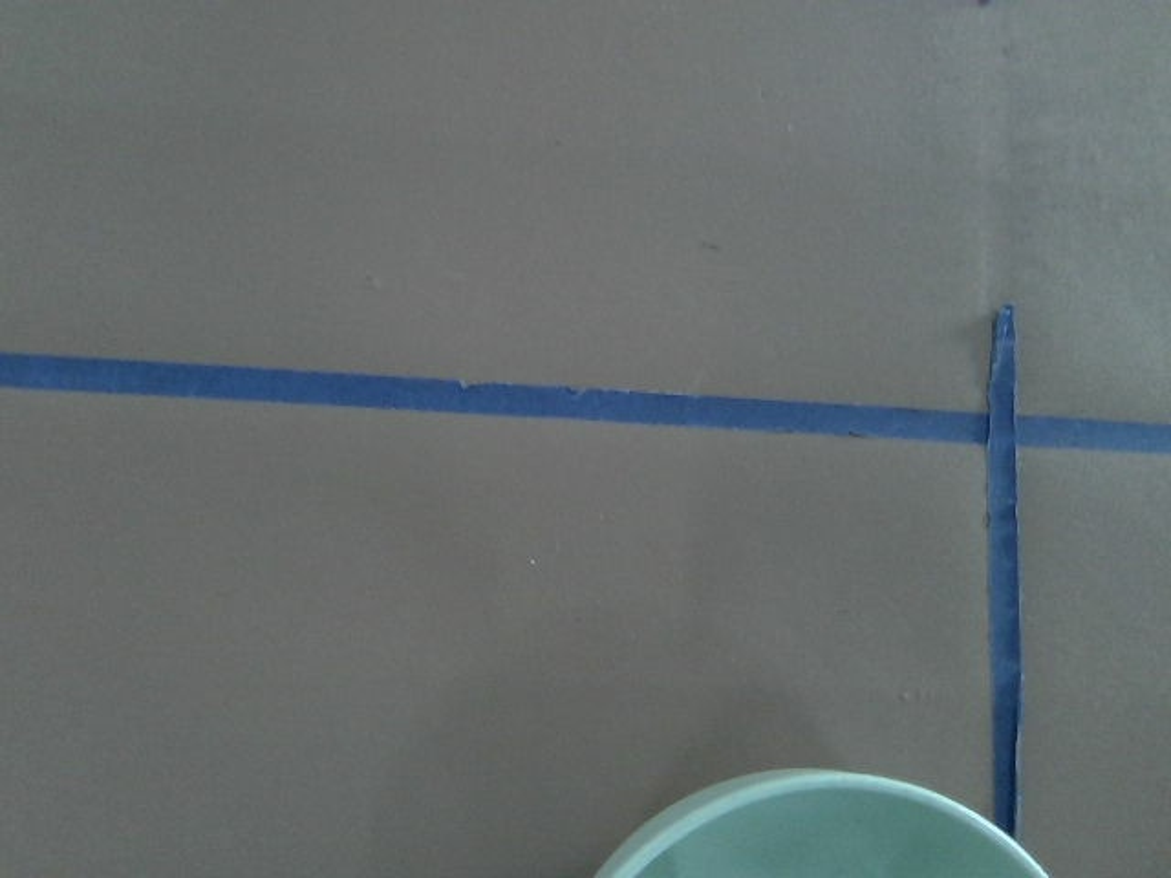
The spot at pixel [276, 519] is zero centimetres above the table.
